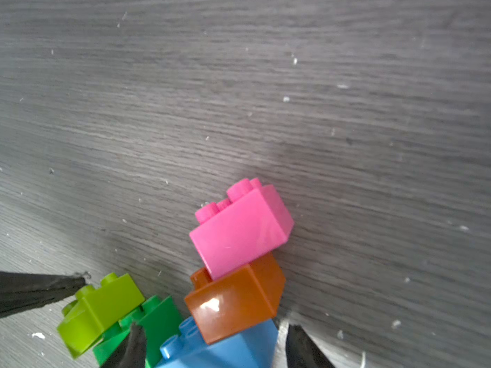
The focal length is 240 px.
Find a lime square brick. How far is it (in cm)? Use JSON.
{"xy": [99, 306], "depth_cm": 11.7}
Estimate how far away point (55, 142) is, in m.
0.160
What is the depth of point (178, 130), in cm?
12.2
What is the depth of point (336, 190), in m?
0.096
